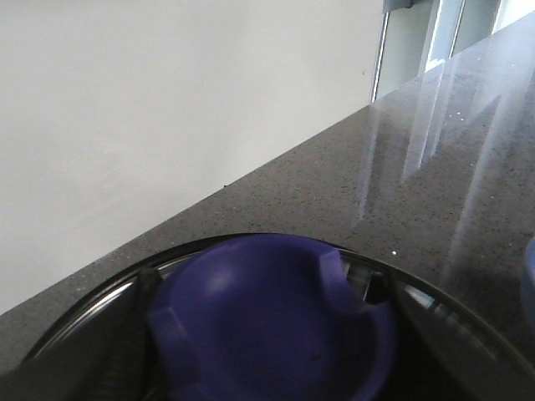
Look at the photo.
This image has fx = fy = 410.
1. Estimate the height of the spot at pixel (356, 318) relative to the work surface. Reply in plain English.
It's 20.2cm up.
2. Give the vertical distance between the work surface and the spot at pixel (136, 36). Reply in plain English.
It's 18.7cm up.
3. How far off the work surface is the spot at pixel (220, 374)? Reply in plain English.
It's 19.5cm up.
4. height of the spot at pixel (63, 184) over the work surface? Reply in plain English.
Its height is 8.6cm.
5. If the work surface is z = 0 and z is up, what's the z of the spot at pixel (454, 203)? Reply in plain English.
It's 0.0cm up.
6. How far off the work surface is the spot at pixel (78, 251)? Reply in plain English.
It's 1.6cm up.
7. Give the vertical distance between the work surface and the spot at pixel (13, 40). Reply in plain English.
It's 20.0cm up.
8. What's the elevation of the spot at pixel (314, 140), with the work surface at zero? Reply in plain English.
It's 0.0cm up.
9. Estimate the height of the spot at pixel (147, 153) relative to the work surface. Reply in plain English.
Its height is 8.3cm.
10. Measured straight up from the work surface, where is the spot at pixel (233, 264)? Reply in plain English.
Its height is 20.1cm.
